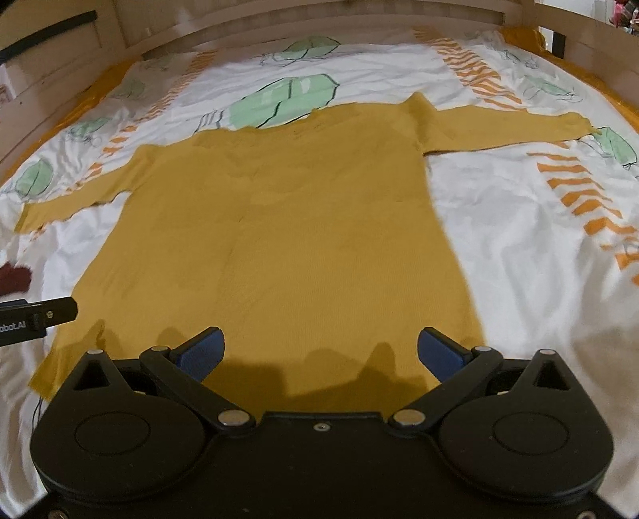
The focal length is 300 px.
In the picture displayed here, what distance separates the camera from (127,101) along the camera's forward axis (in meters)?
0.699

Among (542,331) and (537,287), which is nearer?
(542,331)

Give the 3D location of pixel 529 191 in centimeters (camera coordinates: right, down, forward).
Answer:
(21.3, -7.3, 24.9)

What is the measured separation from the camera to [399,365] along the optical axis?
167 millimetres

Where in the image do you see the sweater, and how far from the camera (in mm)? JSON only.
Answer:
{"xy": [279, 239], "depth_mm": 251}

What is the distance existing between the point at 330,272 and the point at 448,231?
10.3 centimetres

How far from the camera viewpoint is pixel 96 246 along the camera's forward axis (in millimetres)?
303

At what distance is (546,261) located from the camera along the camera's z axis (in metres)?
0.193

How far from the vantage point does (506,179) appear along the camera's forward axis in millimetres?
266

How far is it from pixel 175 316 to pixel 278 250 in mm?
101

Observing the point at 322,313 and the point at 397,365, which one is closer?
the point at 397,365

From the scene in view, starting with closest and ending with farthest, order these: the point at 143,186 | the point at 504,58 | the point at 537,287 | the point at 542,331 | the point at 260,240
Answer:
the point at 542,331 → the point at 537,287 → the point at 260,240 → the point at 143,186 → the point at 504,58

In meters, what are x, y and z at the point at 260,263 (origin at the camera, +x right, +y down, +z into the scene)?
(-0.050, 0.001, 0.236)

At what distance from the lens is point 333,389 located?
16.5 cm

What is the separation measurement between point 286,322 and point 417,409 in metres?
0.147

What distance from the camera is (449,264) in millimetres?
203

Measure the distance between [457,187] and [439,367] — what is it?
218mm

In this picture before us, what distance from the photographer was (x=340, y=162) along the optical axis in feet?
1.031
